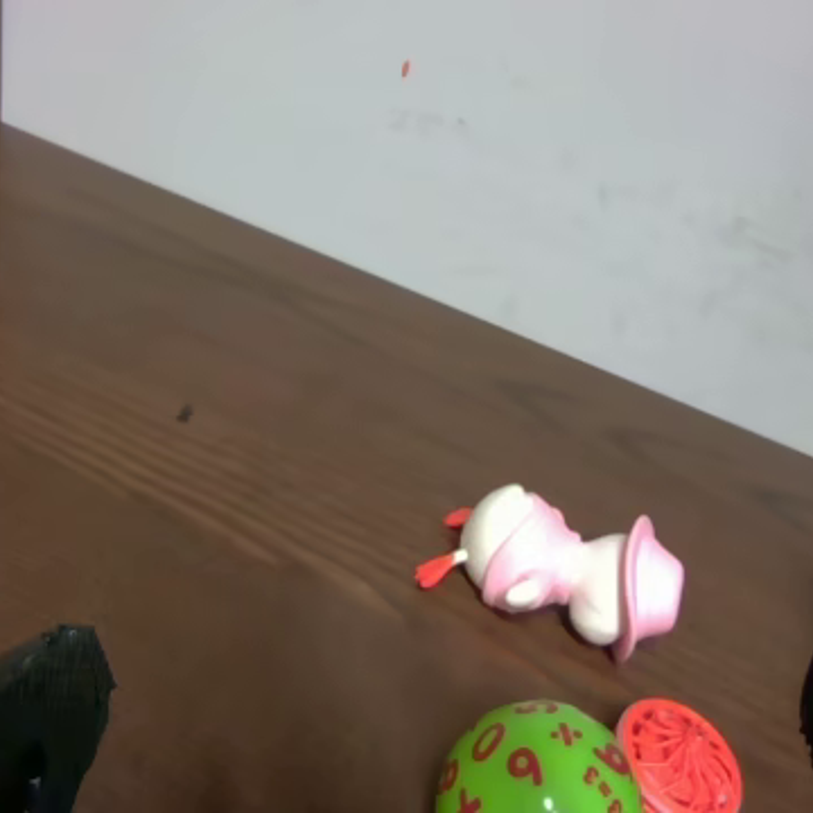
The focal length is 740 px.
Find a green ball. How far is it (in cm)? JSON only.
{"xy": [540, 764], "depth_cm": 21.6}
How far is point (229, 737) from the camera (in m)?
0.259
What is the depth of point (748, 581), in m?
0.436
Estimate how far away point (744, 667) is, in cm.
37.3
